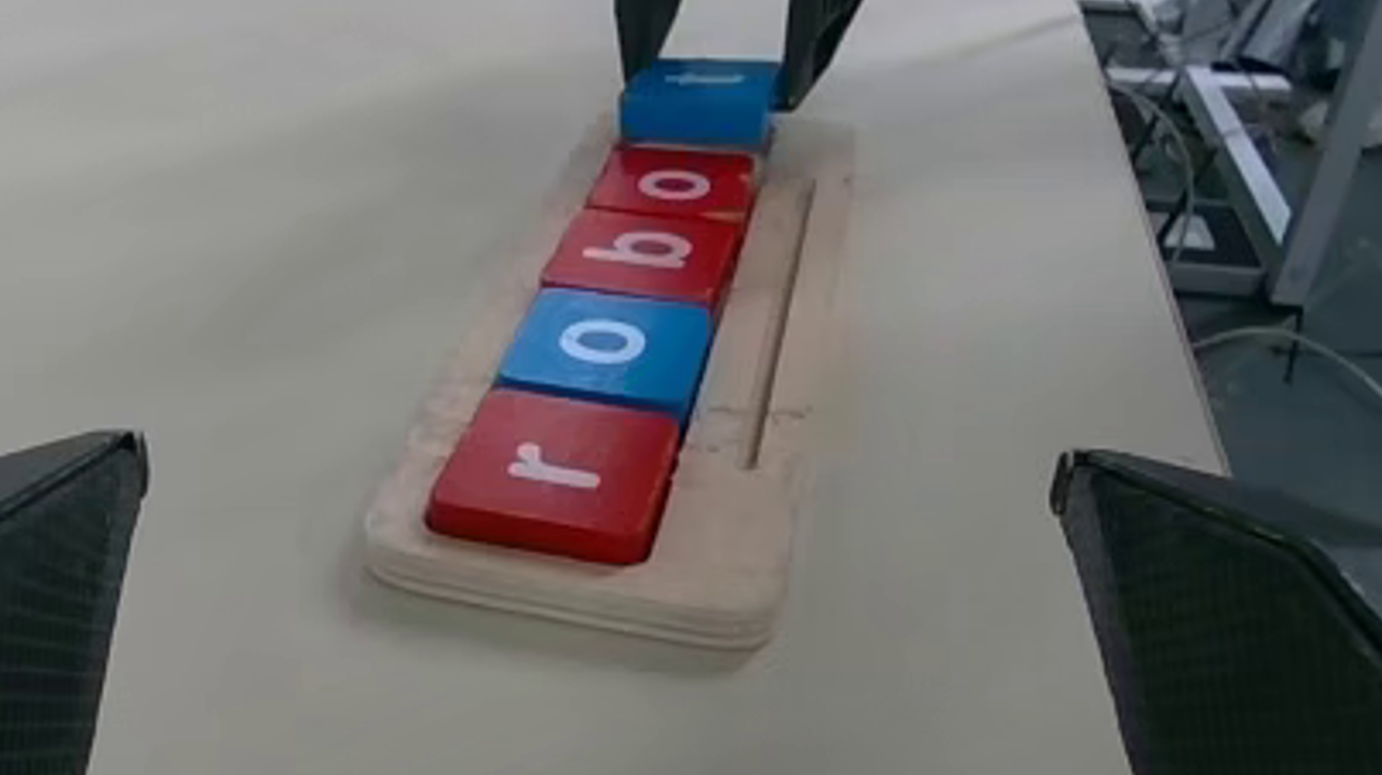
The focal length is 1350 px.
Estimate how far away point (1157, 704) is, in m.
0.09
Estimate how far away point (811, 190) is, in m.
0.27
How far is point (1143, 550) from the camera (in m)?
0.09
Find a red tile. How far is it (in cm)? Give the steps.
Pixel: (550, 474)
Opposite edges: (449, 457), (662, 494)
Span in the image = √((662 − 449)² + (494 − 457)²) = 216 px
Real span ≈ 3.0 cm
Distance from the camera = focal length × real span / span in the image = 1350 × 3.0 / 216 = 18.8 cm
